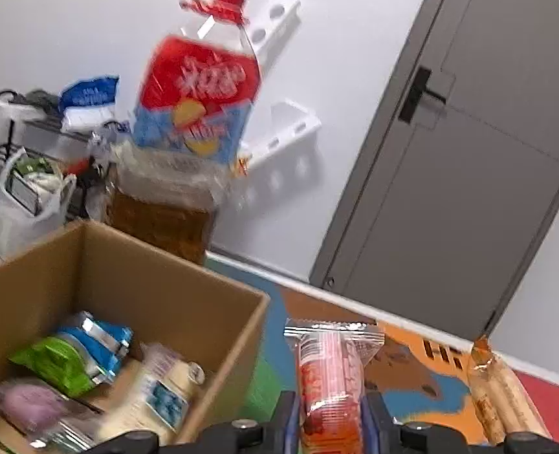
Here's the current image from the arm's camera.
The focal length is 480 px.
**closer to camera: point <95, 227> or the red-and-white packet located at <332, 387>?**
red-and-white packet located at <332, 387>

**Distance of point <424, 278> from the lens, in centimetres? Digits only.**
197

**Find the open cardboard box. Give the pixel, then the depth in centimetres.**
<221, 323>, 33 cm

